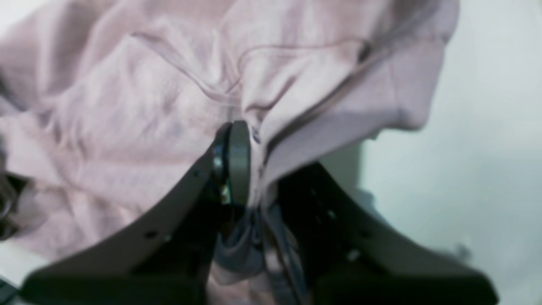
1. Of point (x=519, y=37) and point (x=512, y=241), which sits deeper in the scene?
point (x=512, y=241)
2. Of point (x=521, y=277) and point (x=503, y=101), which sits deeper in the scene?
point (x=521, y=277)
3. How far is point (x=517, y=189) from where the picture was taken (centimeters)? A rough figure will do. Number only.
11
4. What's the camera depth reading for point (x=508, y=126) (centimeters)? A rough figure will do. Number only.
11
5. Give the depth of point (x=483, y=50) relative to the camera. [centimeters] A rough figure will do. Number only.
10
